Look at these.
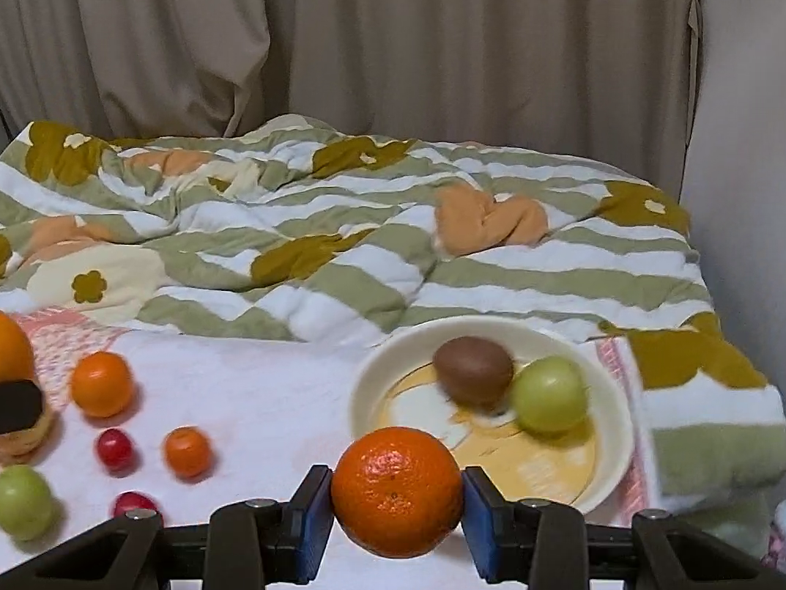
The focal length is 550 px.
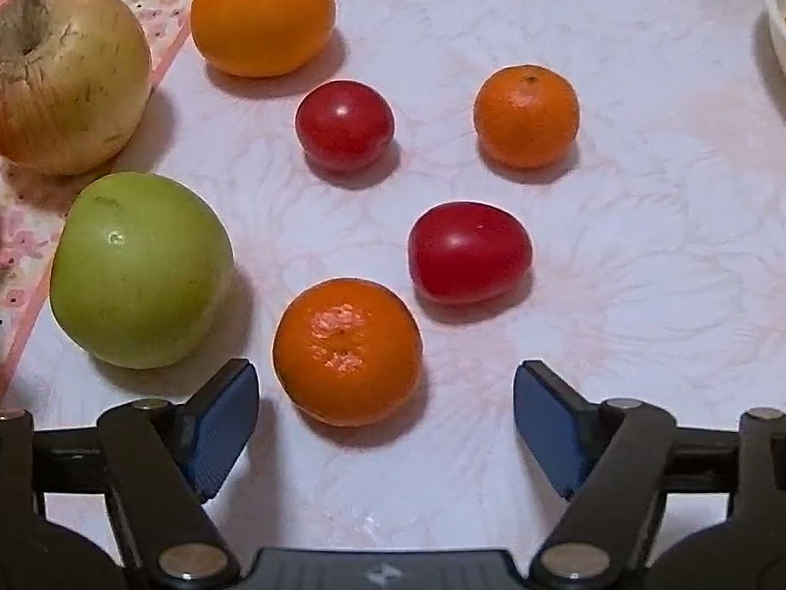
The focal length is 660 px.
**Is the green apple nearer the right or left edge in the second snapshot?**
Left

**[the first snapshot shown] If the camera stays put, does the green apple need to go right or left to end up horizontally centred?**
Left

